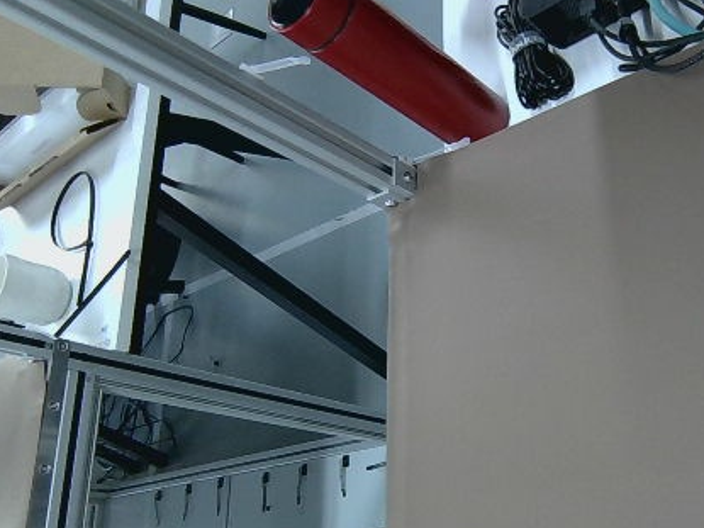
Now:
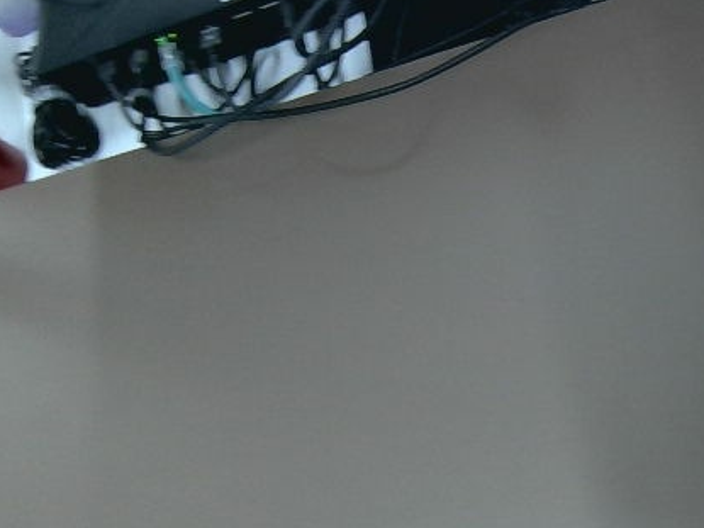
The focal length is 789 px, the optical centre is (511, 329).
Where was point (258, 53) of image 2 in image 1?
out of view
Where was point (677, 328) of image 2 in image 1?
out of view
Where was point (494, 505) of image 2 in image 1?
out of view
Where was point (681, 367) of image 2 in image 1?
out of view
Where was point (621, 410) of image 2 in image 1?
out of view
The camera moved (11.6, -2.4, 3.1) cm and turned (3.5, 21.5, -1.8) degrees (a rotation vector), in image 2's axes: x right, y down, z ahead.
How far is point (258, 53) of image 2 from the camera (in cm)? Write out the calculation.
In image 1: out of view, so can't triangulate
Depth by eye ~ 52.4 cm
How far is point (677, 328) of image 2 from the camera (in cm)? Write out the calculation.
In image 1: out of view, so can't triangulate
Depth by eye ~ 39.9 cm
